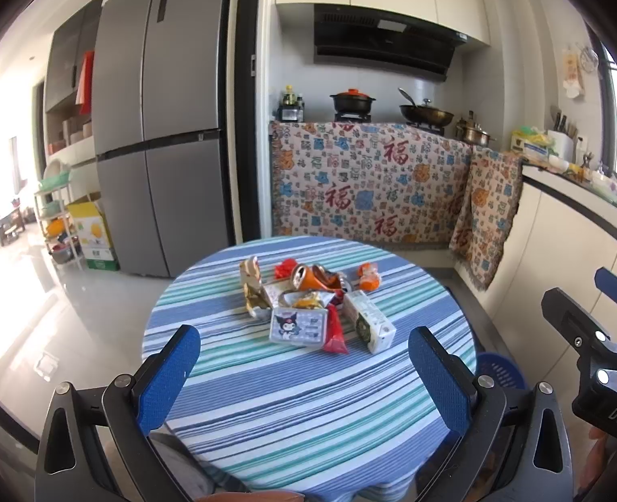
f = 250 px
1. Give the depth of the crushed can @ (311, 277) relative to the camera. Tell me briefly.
About 0.418 m from the camera.
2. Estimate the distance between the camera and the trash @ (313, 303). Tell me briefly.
It's 0.403 m away.
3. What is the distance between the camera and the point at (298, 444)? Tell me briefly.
Estimated at 0.245 m.
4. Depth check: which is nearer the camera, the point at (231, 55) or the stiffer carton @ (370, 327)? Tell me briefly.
The nearer one is the stiffer carton @ (370, 327).
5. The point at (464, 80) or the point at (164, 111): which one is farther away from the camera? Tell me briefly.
the point at (464, 80)
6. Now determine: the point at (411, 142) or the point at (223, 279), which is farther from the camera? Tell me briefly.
The point at (411, 142) is the farther one.
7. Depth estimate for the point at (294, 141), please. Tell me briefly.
About 0.969 m.
